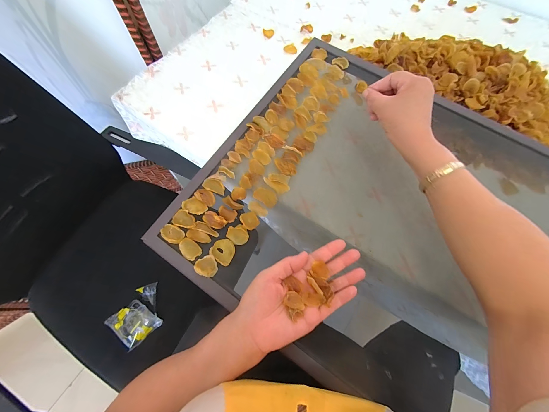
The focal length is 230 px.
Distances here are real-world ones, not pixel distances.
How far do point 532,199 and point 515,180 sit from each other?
1.57 inches

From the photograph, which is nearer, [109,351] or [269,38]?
[269,38]

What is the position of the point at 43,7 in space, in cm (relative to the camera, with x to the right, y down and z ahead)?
(-46.4, -40.0, 46.5)

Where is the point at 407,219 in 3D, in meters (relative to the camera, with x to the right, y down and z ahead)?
(0.209, 0.022, 0.363)

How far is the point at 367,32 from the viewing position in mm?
543

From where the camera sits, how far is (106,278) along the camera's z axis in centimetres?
66.8

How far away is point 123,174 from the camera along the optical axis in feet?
2.416

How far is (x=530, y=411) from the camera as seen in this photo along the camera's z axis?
6.47 inches

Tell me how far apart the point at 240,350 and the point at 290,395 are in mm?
67

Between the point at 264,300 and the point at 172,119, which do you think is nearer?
the point at 264,300

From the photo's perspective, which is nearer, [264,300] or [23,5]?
[264,300]

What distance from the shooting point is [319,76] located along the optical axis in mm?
428

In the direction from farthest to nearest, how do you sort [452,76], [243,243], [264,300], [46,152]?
[46,152]
[452,76]
[243,243]
[264,300]

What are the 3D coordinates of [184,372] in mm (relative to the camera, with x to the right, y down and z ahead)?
(-105, 194, 269)

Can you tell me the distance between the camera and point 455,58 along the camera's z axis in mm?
442

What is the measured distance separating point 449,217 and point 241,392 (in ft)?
0.972

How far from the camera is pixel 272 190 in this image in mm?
371

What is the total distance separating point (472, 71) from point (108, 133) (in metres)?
0.791

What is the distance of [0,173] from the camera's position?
531 millimetres

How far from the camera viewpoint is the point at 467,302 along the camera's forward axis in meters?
0.324

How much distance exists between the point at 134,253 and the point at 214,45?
2.031 feet

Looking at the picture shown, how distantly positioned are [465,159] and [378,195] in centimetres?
17.9

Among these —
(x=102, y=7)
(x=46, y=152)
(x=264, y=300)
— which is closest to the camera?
(x=264, y=300)
